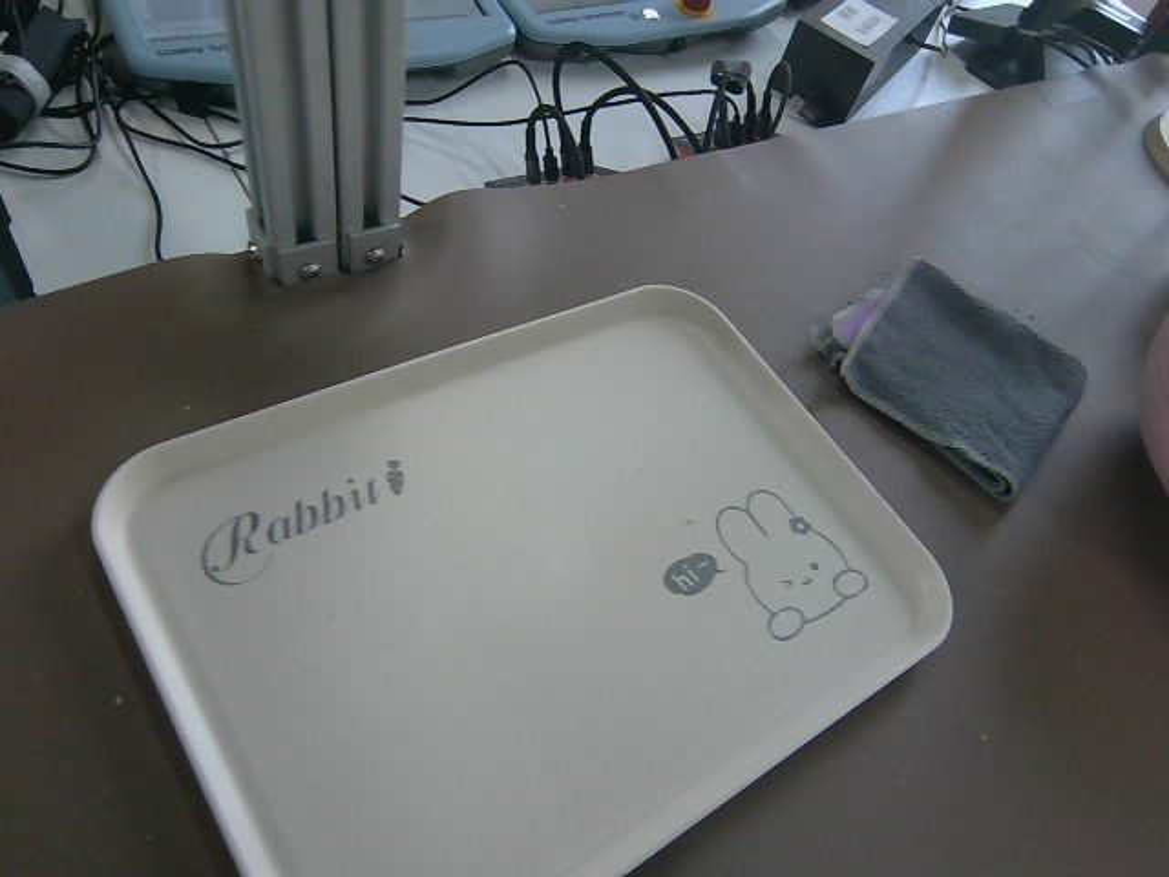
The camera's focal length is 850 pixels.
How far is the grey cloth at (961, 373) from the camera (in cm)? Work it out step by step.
Actual size ≈ 12.5 cm
Endpoints: (862, 301), (1052, 440)
Size in pixels = √((1052 - 862)² + (440 - 301)²) = 235 px
Depth = focal length · actual size / size in pixels = 850 · 12.5 / 235 = 45.2 cm
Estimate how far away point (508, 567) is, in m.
0.349
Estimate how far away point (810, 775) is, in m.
0.331
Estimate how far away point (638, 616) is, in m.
0.351
